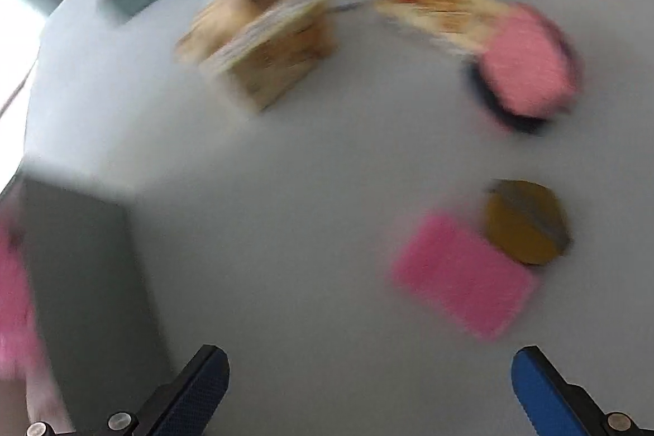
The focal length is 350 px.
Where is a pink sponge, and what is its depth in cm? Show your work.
Pixel: (445, 264)
Edges: (441, 310), (487, 242)
Size in the image = sqrt((487 - 441)^2 + (310 - 242)^2) = 82 px
Physical size: about 4.3 cm
Depth = focal length * physical size / size in the image = 350 * 4.3 / 82 = 18.4 cm
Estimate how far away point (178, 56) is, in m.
0.21
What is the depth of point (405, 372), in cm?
18.6
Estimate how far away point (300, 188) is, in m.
0.20
